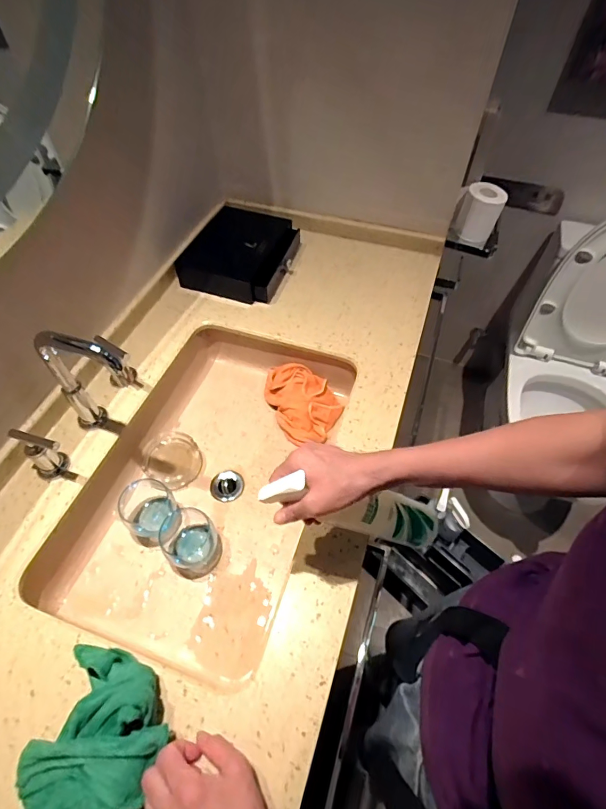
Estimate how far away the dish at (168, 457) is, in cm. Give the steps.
Edge pixels: (141, 461), (203, 461)
Physical span ≈ 11.8 cm
Span in pixels = 203 - 141 = 62 px
Focal length ≈ 420 px
Depth = focal length · physical span / span in pixels = 420 · 11.8 / 62 = 79.9 cm
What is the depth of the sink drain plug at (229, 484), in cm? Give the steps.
Edge pixels: (210, 486), (244, 486)
Physical span ≈ 6.5 cm
Span in pixels = 244 - 210 = 34 px
Depth = focal length · physical span / span in pixels = 420 · 6.5 / 34 = 80.3 cm
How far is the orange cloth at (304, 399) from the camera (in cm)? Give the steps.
Edge pixels: (273, 368), (326, 442)
Physical span ≈ 19.0 cm
Span in pixels = √((326 - 273)² + (442 - 368)²) = 91 px
Depth = focal length · physical span / span in pixels = 420 · 19.0 / 91 = 87.7 cm
